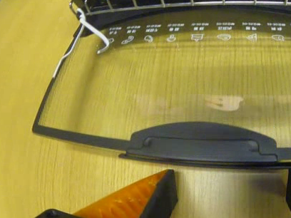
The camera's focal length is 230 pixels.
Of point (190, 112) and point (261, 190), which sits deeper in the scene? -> point (190, 112)
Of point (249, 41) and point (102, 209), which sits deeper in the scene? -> point (249, 41)
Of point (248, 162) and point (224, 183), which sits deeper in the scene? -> point (224, 183)
